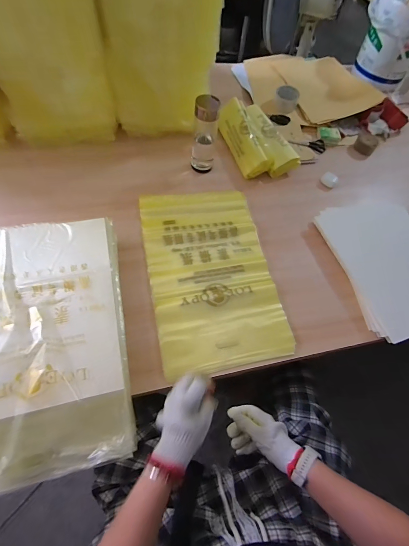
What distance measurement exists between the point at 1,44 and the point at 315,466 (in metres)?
1.059

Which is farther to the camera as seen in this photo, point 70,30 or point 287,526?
point 70,30

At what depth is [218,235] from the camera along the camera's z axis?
721mm

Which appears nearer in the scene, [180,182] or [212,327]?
[212,327]

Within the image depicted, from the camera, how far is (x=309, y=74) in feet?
3.678

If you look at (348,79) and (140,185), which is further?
(348,79)

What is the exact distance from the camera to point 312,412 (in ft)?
1.907

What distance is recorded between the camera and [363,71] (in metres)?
1.143

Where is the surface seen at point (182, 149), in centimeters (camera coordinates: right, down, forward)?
(-6.7, -38.5, 88.8)

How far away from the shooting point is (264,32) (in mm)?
1151

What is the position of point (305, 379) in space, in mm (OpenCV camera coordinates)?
(252, 265, 662)

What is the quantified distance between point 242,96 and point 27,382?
3.717 ft

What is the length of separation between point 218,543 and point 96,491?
25.8 centimetres

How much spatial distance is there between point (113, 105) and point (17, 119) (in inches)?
10.13

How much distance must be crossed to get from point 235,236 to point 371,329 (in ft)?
1.290

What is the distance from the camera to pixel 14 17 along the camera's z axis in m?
0.615

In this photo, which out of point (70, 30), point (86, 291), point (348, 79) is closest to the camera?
point (86, 291)

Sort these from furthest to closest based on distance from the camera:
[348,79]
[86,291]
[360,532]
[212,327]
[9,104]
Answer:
[348,79] > [9,104] > [212,327] > [86,291] > [360,532]

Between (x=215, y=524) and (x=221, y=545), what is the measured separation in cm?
4.8

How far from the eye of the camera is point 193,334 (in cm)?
58.8

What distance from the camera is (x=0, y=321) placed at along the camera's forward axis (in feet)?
1.613

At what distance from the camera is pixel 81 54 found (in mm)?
701

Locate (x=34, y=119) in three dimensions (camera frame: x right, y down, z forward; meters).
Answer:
(-0.461, -0.415, 0.786)
